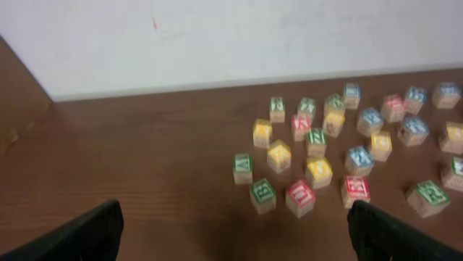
**Question:** How big is the sideways gap from the hand to the yellow block seen at (319, 166), and which way? (in centimeters) Use a full sentence.
**Answer:** With respect to the gripper tips, the lateral displacement of the yellow block seen at (319, 166) is 13.4 cm to the right.

**Question:** How far is the wooden cube seen at (428, 199) from the end of the gripper fingers? (in centimeters) Use a full sentence.
**Answer:** The wooden cube seen at (428, 199) lies roughly 34.3 cm from the fingertips.

**Question:** How far in the gripper's pointing direction does the yellow block seen at (319, 166) lie beyond the fingertips? (in centimeters) Use a full sentence.
**Answer:** Counting only the direction the gripper points, the yellow block seen at (319, 166) is ahead of the jaw tips by 23.3 cm.

